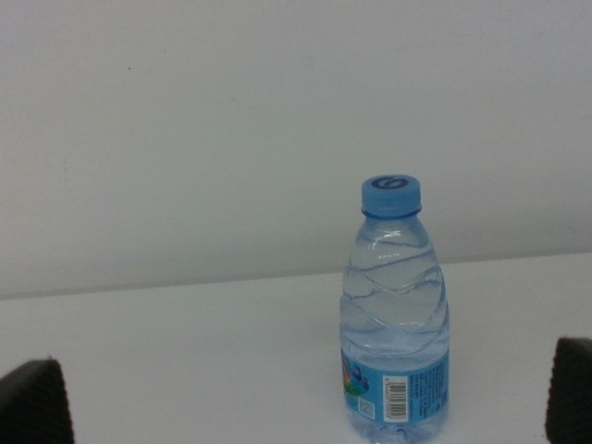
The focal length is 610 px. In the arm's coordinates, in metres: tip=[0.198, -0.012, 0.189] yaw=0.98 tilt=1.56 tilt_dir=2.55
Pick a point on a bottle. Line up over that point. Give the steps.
Bottle: at (394, 319)
Where the gripper would land: below the image
Error right in the image ≈ 0.047 m
Error up in the image ≈ 0.196 m
Image right, in the arm's axes = (cos(yaw), sin(yaw)) = (cos(0.98), sin(0.98)) = (0.557, 0.830)
Image up, in the arm's axes = (-sin(yaw), cos(yaw)) = (-0.830, 0.557)
Move = error right × image right + error up × image up = 0.047 × (0.557, 0.830) + 0.196 × (-0.830, 0.557) = (-0.137, 0.148) m
Goal = tip + move = (0.198, -0.012) + (-0.137, 0.148) = (0.061, 0.136) m
Distance to move = √((-0.137)² + 0.148²) = 0.202 m
Lined up before moving (within 0.02 m)? 0.202 ≥ 0.02, so no
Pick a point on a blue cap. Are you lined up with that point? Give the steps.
Blue cap: at (391, 190)
Where the gripper would land: below the image
Error right in the image ≈ 0.047 m
Error up in the image ≈ 0.203 m
Image right, in the arm's axes = (cos(yaw), sin(yaw)) = (cos(0.98), sin(0.98)) = (0.557, 0.830)
Image up, in the arm's axes = (-sin(yaw), cos(yaw)) = (-0.830, 0.557)
Move = error right × image right + error up × image up = 0.047 × (0.557, 0.830) + 0.203 × (-0.830, 0.557) = (-0.142, 0.152) m
Goal = tip + move = (0.198, -0.012) + (-0.142, 0.152) = (0.056, 0.140) m
Distance to move = √((-0.142)² + 0.152²) = 0.208 m
Lined up (within 0.02 m)? 0.208 ≥ 0.02, so no
